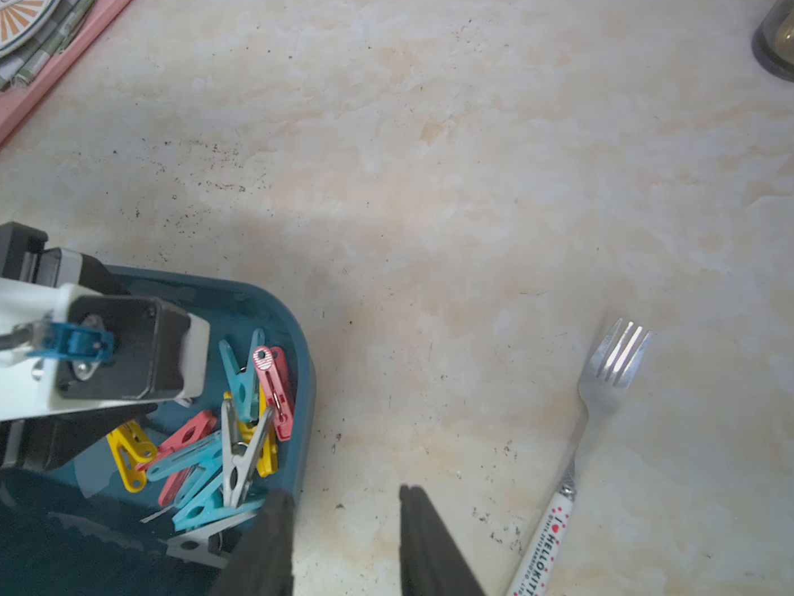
Operator: How far must I translate sideways so my jaws align with the fork at (612, 364)?
Robot: right by 151mm
Operator: gripper pushed 50mm where it points... still short of the fork at (612, 364)? True or false?
Robot: true
